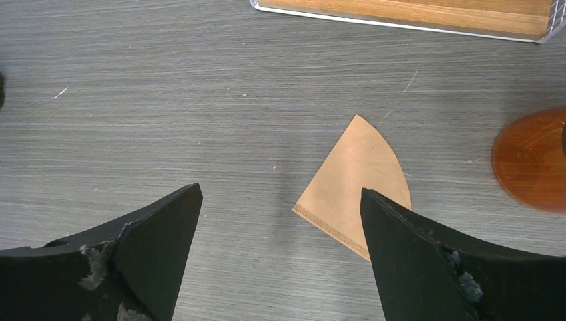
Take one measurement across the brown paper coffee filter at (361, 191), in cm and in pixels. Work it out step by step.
Real size ≈ 10.5 cm
Endpoints: (332, 236), (391, 148)
Apparent size = √((391 − 332)² + (236 − 148)²) = 106 px
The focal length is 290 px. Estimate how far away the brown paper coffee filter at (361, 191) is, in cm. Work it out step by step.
Distance from the camera = focal length × real size ÷ apparent size = 290 × 10.5 ÷ 106 = 28.7 cm
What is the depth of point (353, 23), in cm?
31.7
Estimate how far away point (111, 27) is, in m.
0.381
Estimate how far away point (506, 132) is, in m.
0.262
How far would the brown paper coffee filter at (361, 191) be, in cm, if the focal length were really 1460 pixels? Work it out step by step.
Distance from the camera = focal length × real size ÷ apparent size = 1460 × 10.5 ÷ 106 = 144.6 cm
